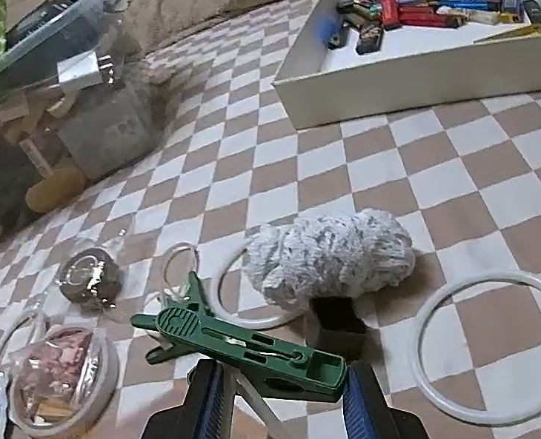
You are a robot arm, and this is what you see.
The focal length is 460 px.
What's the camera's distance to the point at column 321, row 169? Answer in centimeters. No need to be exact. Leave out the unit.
34
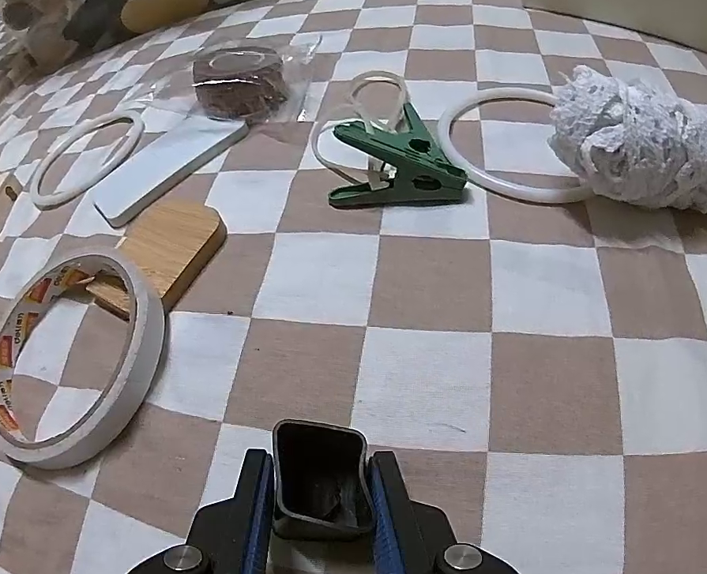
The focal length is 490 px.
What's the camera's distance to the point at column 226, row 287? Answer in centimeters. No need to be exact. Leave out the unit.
17
